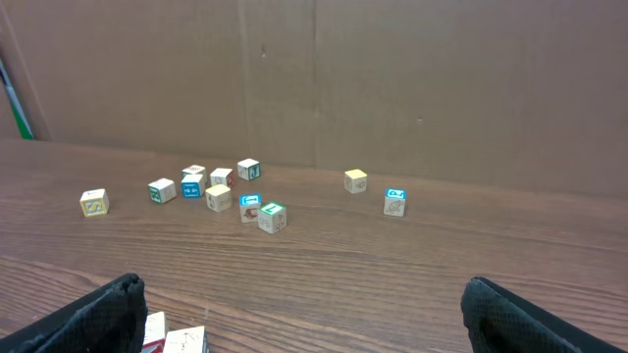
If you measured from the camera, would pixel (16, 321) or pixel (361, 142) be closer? Pixel (16, 321)
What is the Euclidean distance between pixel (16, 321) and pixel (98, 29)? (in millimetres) Around 633 millimeters
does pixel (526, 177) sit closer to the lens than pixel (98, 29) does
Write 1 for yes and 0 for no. 1
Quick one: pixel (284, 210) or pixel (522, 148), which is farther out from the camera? Pixel (522, 148)
